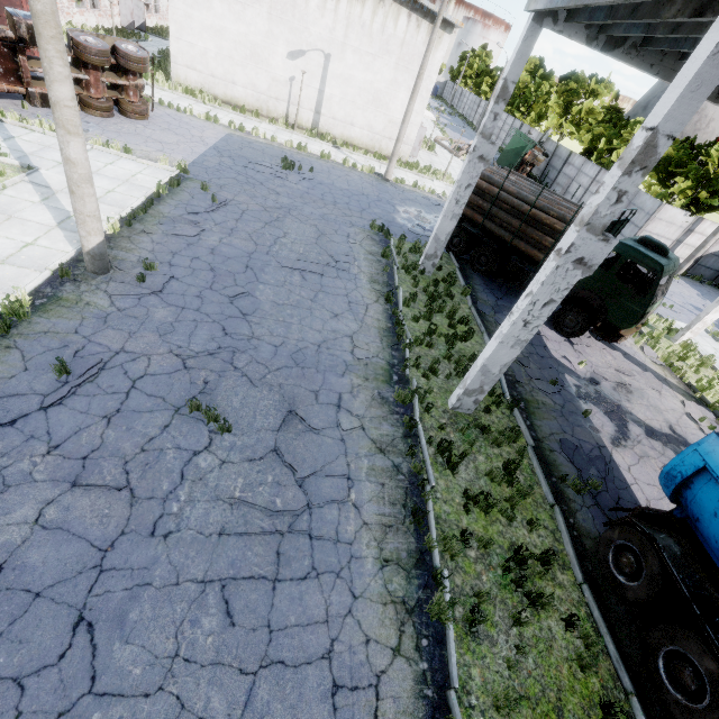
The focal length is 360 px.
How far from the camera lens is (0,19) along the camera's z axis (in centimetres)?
1609

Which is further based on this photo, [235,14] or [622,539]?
[235,14]

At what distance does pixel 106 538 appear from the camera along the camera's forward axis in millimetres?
5121

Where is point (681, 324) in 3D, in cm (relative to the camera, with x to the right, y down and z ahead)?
(1707, -188, 1906)

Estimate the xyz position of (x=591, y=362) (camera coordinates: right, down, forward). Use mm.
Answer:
(8465, 102, 13117)

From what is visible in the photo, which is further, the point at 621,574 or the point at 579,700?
the point at 621,574

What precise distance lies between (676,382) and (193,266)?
1780 cm

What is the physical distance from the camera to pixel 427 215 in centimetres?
1977

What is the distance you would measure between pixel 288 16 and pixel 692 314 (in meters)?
29.5

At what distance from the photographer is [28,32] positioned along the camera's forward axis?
1331 centimetres

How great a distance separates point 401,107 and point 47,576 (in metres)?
28.8

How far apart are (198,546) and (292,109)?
2748 cm

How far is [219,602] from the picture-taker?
4977 millimetres

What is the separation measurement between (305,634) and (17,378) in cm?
650

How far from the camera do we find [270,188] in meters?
16.0

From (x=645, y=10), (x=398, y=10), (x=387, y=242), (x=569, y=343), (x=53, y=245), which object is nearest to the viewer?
(x=645, y=10)

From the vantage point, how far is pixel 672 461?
6.21 metres

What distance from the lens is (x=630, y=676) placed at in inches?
230

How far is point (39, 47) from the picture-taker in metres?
6.06

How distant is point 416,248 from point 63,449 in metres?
13.5

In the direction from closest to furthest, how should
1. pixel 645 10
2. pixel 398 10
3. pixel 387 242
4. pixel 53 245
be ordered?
pixel 645 10, pixel 53 245, pixel 387 242, pixel 398 10

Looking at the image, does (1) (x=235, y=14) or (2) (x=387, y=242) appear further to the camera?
(1) (x=235, y=14)

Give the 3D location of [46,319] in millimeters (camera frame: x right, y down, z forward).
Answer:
(-6538, -833, 7512)
